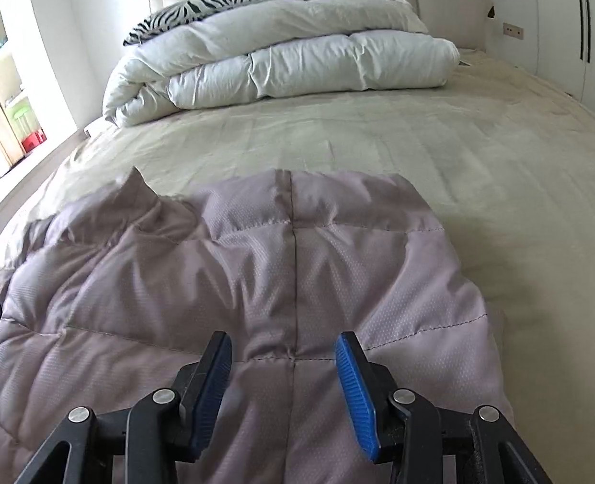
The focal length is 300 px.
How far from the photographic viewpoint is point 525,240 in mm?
226

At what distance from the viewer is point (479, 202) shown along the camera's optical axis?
0.28 metres

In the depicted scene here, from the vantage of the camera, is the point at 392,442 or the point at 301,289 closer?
the point at 392,442

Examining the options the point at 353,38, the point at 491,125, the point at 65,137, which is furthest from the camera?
the point at 65,137

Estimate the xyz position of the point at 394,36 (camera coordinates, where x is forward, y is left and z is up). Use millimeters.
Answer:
(522, -225, 468)

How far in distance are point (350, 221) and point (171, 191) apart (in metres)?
0.29

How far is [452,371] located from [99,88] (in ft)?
7.48

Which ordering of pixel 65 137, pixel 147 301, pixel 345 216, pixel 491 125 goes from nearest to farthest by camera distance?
pixel 147 301 < pixel 345 216 < pixel 491 125 < pixel 65 137

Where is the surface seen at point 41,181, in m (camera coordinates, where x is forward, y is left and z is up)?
(1.085, 1.323, 0.352)

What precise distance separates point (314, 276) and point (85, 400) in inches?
5.59

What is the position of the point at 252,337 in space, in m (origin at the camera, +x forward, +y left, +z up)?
(0.139, 0.022, -0.047)

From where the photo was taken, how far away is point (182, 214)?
21.2cm

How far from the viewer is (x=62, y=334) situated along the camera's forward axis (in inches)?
5.11

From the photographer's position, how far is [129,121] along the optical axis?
69.3cm

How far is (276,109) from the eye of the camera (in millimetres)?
584

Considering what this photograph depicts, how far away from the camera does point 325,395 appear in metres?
0.12

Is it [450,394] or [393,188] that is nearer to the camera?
[450,394]

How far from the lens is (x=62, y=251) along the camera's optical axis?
0.588 feet

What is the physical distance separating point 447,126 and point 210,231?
1.416 ft

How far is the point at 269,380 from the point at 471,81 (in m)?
0.91

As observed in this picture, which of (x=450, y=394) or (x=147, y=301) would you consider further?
(x=147, y=301)

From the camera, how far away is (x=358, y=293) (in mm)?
154

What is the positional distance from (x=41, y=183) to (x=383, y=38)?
1620 millimetres
